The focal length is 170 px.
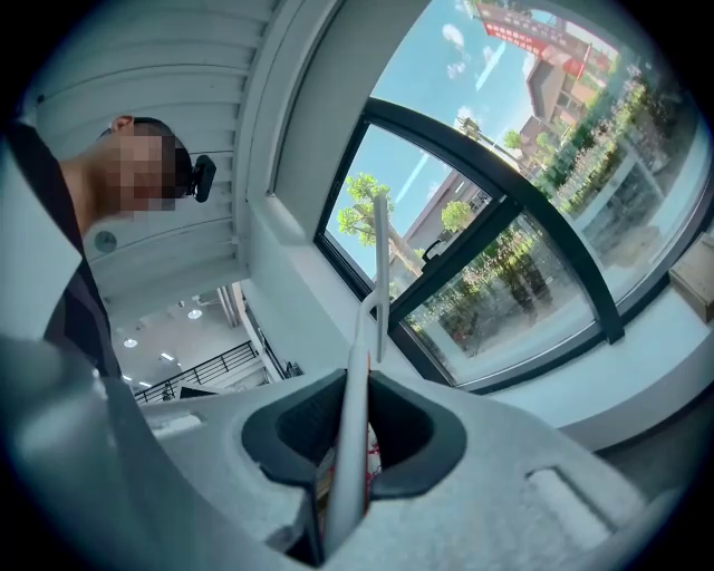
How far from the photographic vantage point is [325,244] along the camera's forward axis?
1095mm

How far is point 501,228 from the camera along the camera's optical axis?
0.463m

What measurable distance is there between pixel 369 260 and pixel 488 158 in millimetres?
731

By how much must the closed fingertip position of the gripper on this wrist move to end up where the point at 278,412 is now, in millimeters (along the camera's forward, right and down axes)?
(-54, -24, -6)

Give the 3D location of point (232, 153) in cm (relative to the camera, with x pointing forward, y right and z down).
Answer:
(98.6, -105.8, -112.7)

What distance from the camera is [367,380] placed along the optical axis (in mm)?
98

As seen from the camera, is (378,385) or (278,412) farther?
(378,385)

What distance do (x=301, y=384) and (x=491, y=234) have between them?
27.02 inches

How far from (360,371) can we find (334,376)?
1.9 centimetres

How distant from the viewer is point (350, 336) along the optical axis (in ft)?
2.706

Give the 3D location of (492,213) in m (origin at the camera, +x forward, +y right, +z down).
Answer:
(0.459, 0.453, -0.253)

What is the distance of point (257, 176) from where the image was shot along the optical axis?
112.9 cm

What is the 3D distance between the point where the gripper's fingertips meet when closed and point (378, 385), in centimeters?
2.8

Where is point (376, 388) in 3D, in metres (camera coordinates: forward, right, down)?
(0.087, 0.010, 0.057)

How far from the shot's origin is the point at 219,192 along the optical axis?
1.178m

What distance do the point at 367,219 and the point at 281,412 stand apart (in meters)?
0.934

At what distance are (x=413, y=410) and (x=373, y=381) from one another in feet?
0.109

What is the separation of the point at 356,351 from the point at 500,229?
25.71 inches

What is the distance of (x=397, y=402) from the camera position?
0.232 ft

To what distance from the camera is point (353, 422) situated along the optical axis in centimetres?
7.5

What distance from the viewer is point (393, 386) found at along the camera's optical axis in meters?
0.078
